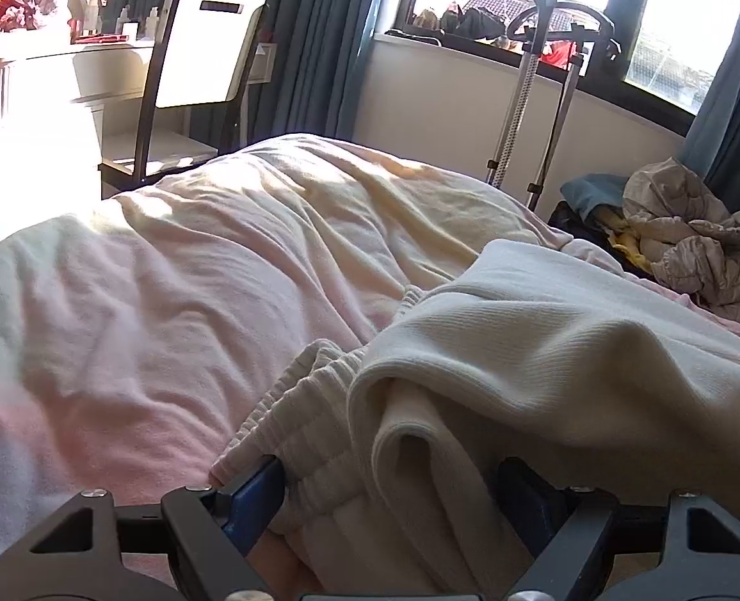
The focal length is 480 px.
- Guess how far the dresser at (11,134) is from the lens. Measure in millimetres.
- about 747 mm
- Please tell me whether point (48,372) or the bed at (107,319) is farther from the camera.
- the bed at (107,319)
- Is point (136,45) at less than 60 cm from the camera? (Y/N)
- N
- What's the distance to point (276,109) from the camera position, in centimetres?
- about 174.2 cm
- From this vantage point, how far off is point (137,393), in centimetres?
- about 19.9 cm
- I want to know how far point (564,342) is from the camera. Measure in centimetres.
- about 11.4 cm
